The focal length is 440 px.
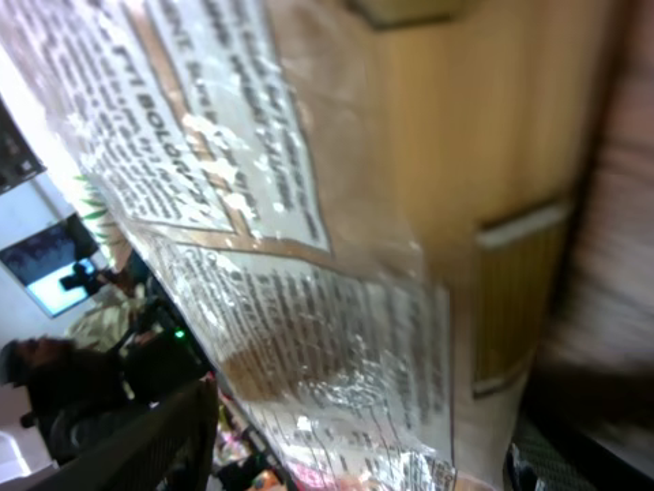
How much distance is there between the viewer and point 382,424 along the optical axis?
9.0 cm

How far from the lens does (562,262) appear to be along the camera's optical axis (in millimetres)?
62

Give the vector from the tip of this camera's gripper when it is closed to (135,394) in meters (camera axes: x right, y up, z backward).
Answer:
(-0.182, -0.103, -0.324)

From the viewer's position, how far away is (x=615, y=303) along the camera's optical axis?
58 mm

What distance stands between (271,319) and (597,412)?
0.06m

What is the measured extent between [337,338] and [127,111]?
0.05 m

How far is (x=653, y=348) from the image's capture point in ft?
0.19

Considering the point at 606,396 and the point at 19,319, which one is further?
the point at 19,319

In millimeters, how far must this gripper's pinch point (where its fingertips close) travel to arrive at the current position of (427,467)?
21

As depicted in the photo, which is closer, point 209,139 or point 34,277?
point 209,139

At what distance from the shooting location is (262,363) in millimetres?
93

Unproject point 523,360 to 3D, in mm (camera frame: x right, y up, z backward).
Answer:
(33, -19, -71)

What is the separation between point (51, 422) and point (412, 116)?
42.8 cm

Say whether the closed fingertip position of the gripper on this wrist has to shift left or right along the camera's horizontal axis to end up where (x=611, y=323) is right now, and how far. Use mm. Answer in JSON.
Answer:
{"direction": "right", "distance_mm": 34}

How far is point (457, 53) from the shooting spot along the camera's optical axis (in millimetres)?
43

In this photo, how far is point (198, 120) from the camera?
0.06 m

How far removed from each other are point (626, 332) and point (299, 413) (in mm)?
68

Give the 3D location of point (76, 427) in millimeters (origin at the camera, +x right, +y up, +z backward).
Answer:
(-207, -151, -381)

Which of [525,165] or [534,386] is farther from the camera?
[534,386]

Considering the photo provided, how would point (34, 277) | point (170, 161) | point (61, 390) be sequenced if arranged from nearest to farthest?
1. point (170, 161)
2. point (61, 390)
3. point (34, 277)

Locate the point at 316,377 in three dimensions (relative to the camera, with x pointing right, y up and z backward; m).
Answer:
(-0.002, -0.026, -0.088)

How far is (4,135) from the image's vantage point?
474mm

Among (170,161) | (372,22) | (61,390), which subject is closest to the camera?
(372,22)

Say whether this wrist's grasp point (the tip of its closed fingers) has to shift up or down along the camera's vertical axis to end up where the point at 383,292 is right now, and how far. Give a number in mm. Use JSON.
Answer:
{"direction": "up", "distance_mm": 28}

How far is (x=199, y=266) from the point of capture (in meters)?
0.08
